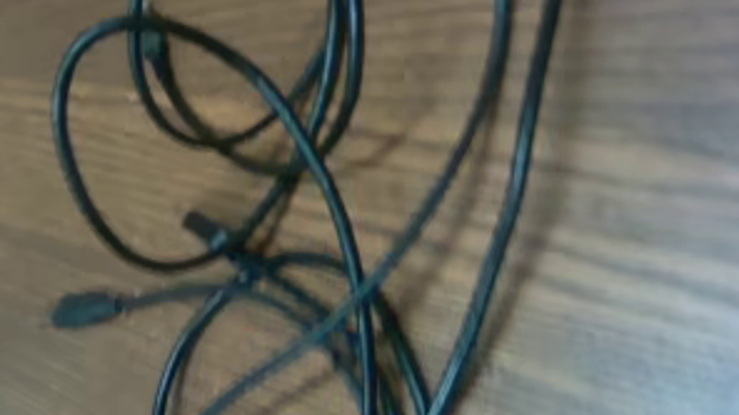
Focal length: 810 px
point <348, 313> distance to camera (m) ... 0.255
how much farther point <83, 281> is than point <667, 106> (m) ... 0.105
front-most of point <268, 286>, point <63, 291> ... point <268, 286>
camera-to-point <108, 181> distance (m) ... 0.349
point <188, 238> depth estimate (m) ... 0.315
